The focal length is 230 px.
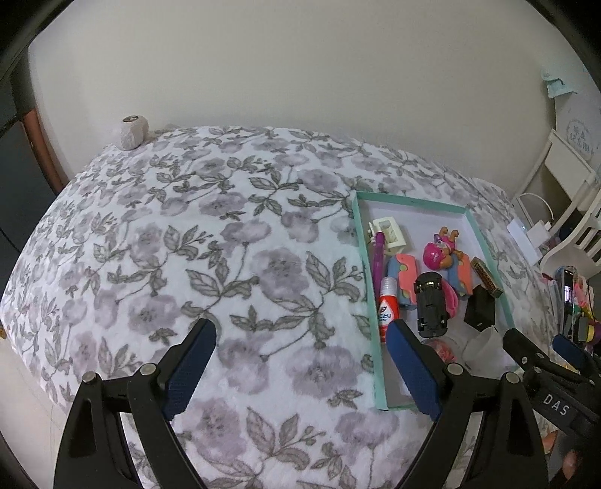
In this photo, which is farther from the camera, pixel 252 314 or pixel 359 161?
pixel 359 161

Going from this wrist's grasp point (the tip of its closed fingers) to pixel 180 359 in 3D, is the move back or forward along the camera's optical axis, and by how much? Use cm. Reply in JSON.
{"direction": "back", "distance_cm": 5.6}

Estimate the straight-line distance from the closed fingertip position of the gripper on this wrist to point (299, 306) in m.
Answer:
0.131

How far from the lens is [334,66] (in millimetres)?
377

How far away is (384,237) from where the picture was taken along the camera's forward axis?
0.274 m

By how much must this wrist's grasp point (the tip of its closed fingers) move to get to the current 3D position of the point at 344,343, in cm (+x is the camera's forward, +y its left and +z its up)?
(10.7, -4.9, -5.8)

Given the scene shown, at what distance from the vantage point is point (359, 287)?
0.910 feet

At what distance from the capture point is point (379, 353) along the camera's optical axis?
0.675ft

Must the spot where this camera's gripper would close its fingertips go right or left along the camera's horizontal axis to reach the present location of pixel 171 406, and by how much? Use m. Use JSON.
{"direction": "left", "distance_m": 0.045}

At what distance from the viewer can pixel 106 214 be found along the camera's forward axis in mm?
327

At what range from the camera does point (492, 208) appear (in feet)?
1.330

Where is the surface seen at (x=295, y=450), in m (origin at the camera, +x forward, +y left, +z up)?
(0.169, 0.004, -0.187)

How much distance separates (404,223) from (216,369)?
1.094ft

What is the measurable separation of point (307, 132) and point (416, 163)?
26.8cm

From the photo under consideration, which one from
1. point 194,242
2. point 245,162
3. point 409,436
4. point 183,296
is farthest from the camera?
point 245,162

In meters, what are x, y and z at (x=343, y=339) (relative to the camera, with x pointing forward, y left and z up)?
(0.240, -0.048, -0.088)

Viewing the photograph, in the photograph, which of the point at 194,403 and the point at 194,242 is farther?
the point at 194,242

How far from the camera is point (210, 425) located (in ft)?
0.577

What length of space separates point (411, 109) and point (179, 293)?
59.0 cm

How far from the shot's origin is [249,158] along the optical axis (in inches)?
16.52

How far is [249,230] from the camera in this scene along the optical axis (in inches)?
12.45

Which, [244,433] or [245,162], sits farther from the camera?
[245,162]

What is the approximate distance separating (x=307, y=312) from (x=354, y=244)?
11.9 centimetres

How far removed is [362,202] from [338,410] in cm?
29.0

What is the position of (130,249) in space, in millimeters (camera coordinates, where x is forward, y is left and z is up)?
(286, 259, 14)

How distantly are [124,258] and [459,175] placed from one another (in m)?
0.735

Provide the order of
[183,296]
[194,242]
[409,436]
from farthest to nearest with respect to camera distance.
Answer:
[194,242] > [183,296] > [409,436]
